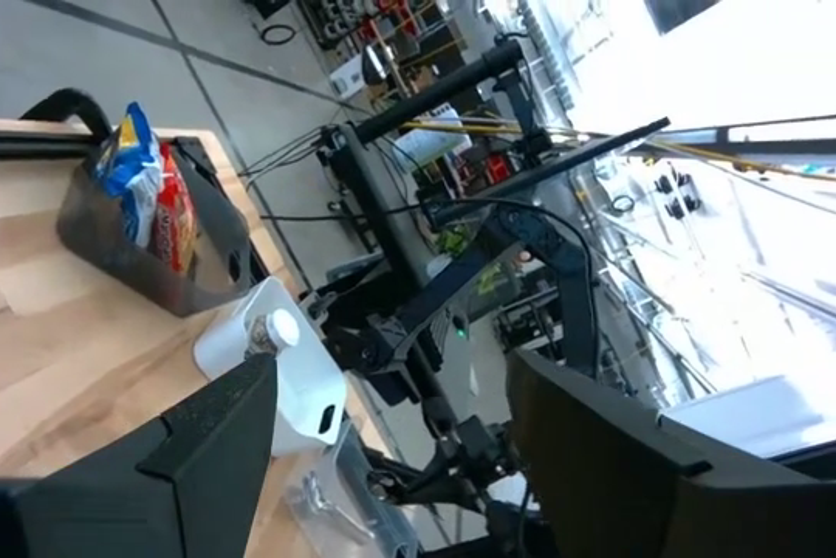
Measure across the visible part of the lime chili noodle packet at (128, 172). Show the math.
Actual size ≈ 6.2 cm
Edges: (97, 165), (162, 180)
Size in the image = sqrt((162 - 97)^2 + (180 - 165)^2) = 67 px
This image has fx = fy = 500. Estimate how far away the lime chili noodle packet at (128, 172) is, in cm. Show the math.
Distance = focal length * actual size / size in the image = 500 * 6.2 / 67 = 46.3 cm
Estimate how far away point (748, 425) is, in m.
3.218
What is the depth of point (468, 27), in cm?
487.7
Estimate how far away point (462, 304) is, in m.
1.849
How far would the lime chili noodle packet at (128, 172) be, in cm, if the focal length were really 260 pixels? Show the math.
Distance = focal length * actual size / size in the image = 260 * 6.2 / 67 = 24.1 cm
